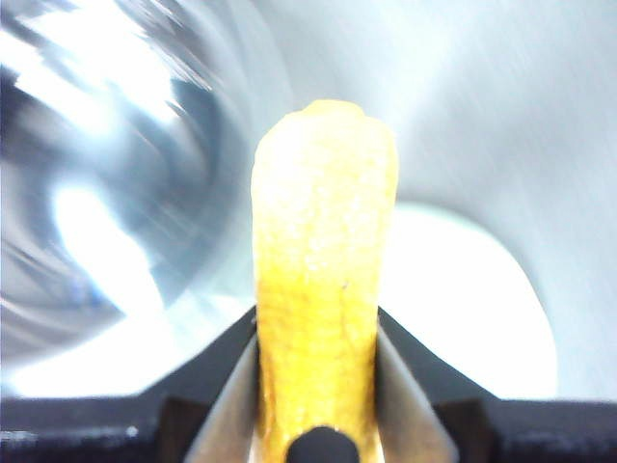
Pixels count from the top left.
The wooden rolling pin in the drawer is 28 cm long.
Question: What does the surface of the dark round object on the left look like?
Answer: It looks shiny, with bright white reflections on it.

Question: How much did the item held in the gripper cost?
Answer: The photo doesn't show a price, so I can't tell what it cost.

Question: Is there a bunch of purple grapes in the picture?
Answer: No, there are no purple grapes in the picture.

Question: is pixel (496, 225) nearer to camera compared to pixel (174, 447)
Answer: no

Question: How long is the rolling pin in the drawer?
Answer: The rolling pin is 28 cm long.

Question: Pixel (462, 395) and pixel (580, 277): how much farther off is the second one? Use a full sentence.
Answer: Pixel (580, 277) sits deeper in the scene than pixel (462, 395), by 25.3 centimeters.

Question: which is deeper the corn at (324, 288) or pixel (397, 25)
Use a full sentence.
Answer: Between the corn at (324, 288) and pixel (397, 25), the greater distance from the camera belongs to pixel (397, 25).

